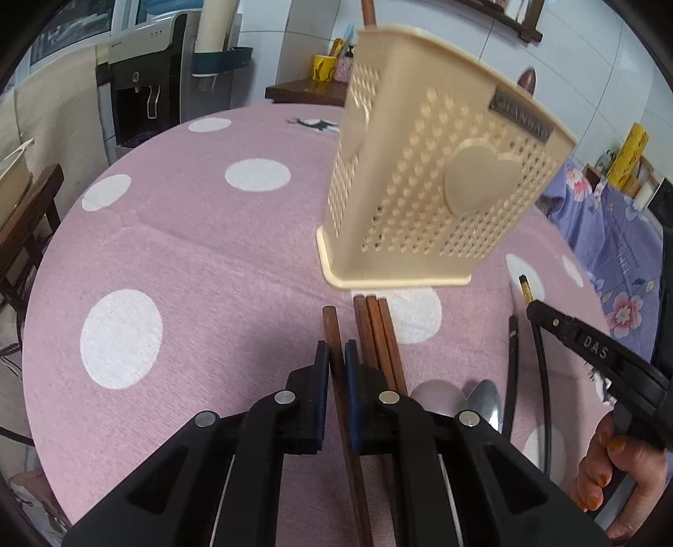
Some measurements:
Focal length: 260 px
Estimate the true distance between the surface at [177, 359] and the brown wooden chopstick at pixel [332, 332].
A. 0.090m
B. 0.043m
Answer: A
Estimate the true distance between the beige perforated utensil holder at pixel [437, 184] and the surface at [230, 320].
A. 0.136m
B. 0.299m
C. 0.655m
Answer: A
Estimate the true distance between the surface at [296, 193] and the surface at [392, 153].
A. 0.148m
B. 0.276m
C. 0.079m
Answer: A
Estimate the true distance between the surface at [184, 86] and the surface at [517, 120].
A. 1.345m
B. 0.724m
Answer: B
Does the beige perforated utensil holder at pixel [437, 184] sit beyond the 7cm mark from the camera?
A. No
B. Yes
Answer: B
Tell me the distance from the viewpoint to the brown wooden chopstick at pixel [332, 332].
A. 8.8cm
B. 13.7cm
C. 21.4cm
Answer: B
